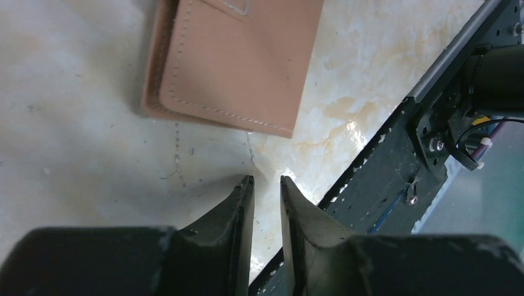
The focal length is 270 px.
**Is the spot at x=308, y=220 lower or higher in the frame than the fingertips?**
lower

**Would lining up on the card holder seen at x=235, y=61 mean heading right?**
no

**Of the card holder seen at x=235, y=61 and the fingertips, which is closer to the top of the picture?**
the card holder seen at x=235, y=61

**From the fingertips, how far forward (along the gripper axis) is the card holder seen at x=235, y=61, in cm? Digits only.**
1.9

